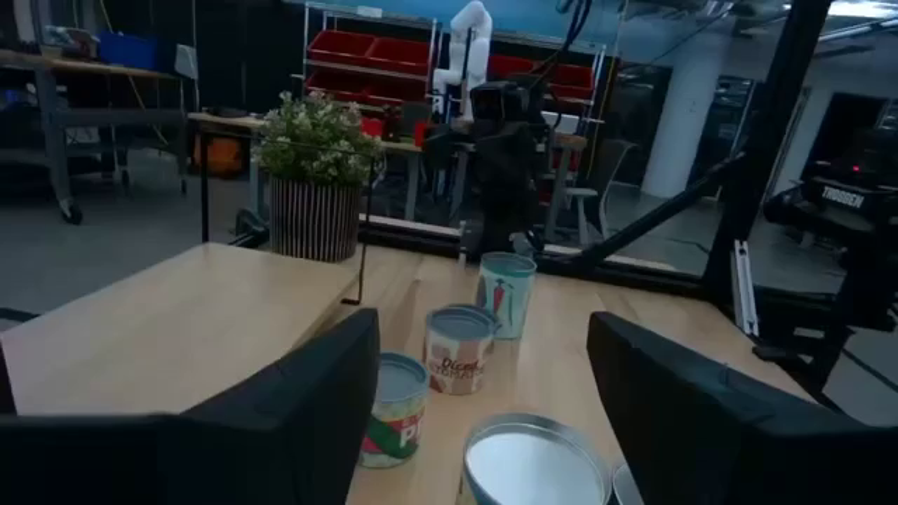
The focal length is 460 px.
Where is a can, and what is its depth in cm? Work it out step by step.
Pixel: (531, 460)
Edge pixels: (463, 459), (601, 459)
Span in pixels = 601 − 463 = 138 px
Actual span ≈ 7.0 cm
Depth = focal length × actual span / span in pixels = 460 × 7.0 / 138 = 23.3 cm
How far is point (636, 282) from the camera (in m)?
0.753
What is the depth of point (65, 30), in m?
3.150
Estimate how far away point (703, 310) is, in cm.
70.1
